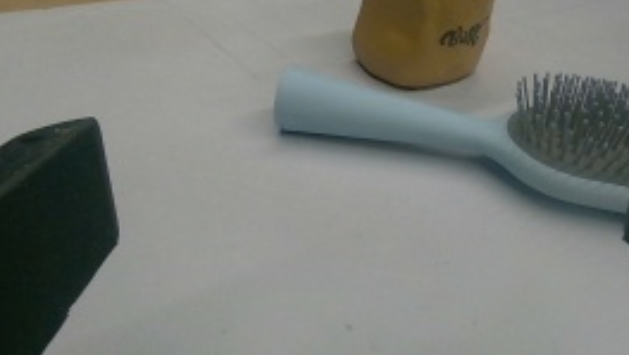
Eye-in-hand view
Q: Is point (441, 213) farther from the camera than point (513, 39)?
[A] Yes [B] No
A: B
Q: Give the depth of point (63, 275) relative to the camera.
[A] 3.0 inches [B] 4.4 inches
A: A
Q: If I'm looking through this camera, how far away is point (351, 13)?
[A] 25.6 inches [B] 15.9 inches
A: B
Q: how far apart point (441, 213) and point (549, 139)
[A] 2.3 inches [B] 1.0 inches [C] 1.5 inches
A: A
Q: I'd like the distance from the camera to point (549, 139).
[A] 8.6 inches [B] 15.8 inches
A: A
